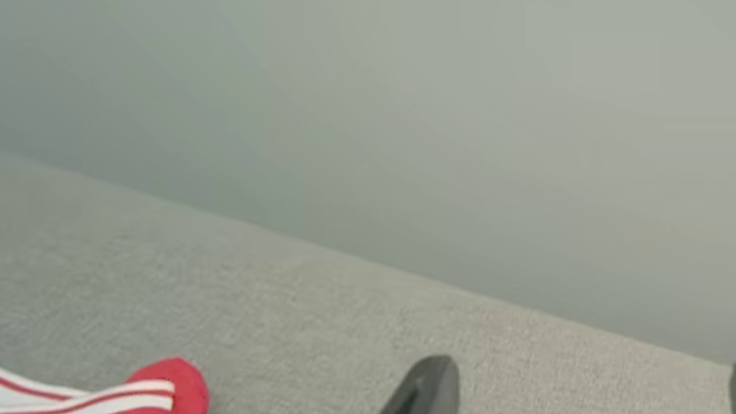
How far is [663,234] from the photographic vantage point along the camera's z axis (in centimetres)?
52.1

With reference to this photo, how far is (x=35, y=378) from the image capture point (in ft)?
1.110

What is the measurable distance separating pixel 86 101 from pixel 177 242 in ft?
1.251

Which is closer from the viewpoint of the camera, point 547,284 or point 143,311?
point 143,311

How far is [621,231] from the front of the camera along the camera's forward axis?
21.25 inches

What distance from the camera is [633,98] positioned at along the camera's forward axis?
485mm

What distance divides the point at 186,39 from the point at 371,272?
1.072 ft

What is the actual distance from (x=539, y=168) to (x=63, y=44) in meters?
0.459

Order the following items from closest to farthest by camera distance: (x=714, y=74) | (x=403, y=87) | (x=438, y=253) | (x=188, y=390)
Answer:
(x=188, y=390)
(x=714, y=74)
(x=403, y=87)
(x=438, y=253)

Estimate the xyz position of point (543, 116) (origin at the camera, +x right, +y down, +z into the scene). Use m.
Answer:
(0.133, -0.071, 0.529)

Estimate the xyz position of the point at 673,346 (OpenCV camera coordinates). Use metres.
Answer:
(0.269, 0.122, 0.566)

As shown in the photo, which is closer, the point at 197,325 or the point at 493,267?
the point at 197,325

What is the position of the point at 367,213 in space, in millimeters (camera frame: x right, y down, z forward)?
(1, 6, 666)

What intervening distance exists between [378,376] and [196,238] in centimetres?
15.5

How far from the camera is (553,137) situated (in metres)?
0.533

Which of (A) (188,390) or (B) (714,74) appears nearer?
(A) (188,390)

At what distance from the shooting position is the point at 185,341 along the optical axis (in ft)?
1.192

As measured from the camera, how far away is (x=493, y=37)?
519mm

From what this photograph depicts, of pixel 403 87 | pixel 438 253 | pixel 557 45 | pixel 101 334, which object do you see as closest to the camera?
pixel 101 334

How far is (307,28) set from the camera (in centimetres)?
60.0

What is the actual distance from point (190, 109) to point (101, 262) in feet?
1.031

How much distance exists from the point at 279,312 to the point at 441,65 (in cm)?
25.5

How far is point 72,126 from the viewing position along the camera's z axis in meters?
0.801
